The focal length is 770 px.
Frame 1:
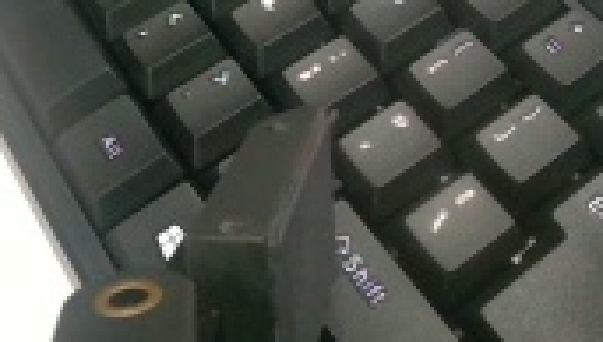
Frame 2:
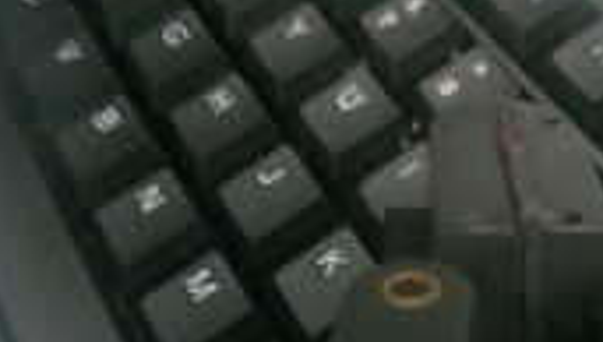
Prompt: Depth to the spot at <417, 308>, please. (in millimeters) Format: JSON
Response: {"value_mm": 67}

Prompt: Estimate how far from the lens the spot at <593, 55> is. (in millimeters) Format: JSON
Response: {"value_mm": 127}

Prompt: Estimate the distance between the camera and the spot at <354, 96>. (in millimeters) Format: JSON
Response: {"value_mm": 134}

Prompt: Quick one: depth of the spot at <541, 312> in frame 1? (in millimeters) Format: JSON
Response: {"value_mm": 112}

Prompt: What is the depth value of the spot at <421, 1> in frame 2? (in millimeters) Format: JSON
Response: {"value_mm": 140}

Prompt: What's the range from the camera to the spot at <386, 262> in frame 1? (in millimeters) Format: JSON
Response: {"value_mm": 121}

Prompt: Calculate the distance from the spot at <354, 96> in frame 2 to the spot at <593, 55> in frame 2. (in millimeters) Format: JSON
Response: {"value_mm": 43}

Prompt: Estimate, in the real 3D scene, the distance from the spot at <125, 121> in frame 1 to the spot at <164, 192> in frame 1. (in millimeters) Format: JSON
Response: {"value_mm": 17}

